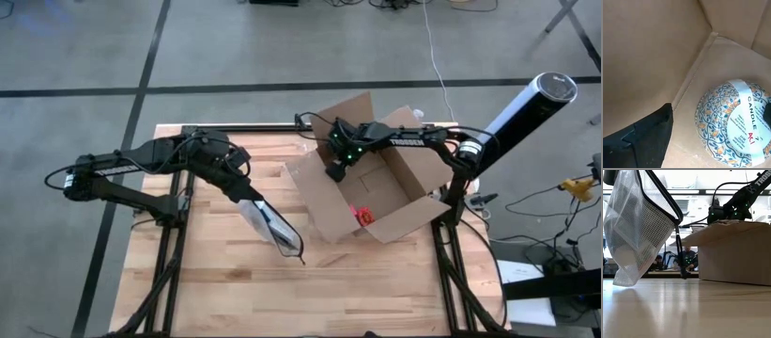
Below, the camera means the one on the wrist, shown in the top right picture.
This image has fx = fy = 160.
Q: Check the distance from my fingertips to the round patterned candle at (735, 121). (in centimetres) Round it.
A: approx 1 centimeter
